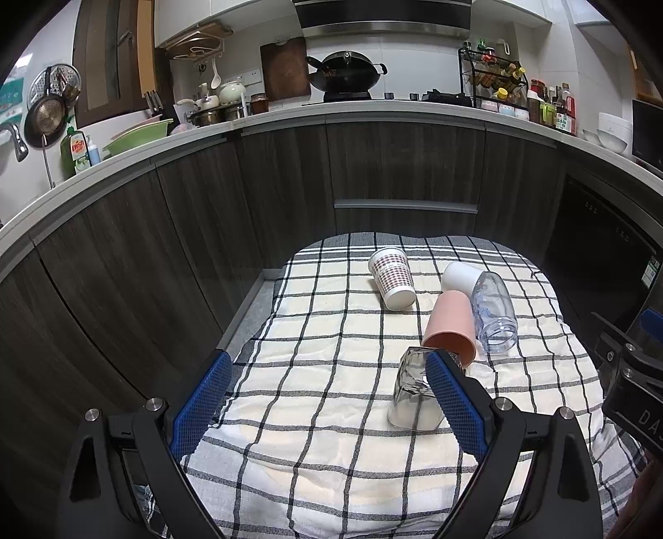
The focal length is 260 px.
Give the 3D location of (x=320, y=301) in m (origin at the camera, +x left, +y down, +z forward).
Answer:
(0.014, 0.035, 0.447)

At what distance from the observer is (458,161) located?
78.7cm

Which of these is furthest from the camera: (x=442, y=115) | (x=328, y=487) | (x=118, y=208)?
(x=442, y=115)

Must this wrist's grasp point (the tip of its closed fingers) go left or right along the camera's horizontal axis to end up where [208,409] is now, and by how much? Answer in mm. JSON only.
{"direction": "left", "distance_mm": 45}

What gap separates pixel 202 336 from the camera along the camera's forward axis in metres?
0.791

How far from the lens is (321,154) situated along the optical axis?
88.0cm

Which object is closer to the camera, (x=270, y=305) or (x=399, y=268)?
(x=399, y=268)

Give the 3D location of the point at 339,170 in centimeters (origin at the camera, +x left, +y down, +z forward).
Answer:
(-4.3, -42.3, 90.7)

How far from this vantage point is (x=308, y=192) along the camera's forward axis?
3.233 ft

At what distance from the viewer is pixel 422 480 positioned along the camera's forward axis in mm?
195

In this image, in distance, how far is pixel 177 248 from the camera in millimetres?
663

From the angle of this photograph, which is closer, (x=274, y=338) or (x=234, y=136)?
(x=274, y=338)

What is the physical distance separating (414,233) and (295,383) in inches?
34.14

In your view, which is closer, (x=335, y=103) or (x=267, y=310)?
(x=335, y=103)

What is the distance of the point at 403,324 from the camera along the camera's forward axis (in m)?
0.386

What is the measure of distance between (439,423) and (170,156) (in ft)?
2.797

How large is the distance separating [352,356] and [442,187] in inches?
31.80

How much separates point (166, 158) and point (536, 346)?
0.953 m

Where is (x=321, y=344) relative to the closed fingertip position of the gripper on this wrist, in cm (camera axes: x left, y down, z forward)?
(0.9, 5.9, 23.8)

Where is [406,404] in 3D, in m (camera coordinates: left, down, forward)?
(-0.075, 0.119, 0.218)

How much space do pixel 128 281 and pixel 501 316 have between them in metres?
0.755

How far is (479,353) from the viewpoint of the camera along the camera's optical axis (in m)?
0.317

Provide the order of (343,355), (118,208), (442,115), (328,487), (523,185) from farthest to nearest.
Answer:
1. (523,185)
2. (442,115)
3. (118,208)
4. (343,355)
5. (328,487)

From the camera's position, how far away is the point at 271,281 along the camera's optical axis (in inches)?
51.28

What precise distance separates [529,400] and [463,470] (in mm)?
140

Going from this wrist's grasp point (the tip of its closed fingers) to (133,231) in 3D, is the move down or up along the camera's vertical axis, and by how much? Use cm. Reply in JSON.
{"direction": "up", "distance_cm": 15.8}

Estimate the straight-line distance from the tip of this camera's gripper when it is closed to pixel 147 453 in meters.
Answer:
0.101
